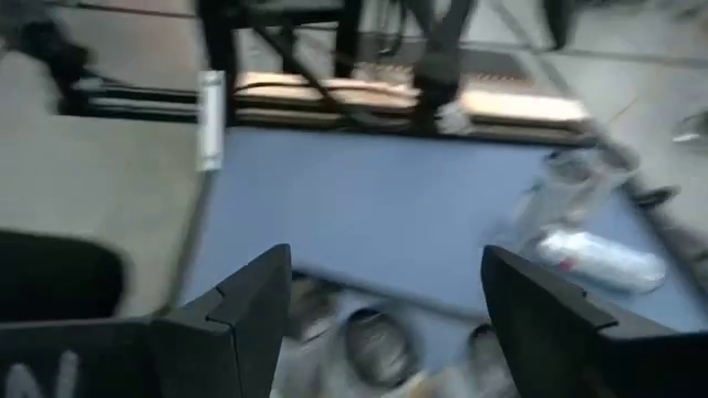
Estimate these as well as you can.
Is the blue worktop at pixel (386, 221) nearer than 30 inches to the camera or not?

Yep

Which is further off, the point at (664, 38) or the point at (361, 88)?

point at (664, 38)

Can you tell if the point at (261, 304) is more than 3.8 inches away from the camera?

Nope

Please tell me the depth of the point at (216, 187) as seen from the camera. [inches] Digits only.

21.6

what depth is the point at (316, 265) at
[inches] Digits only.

19.0

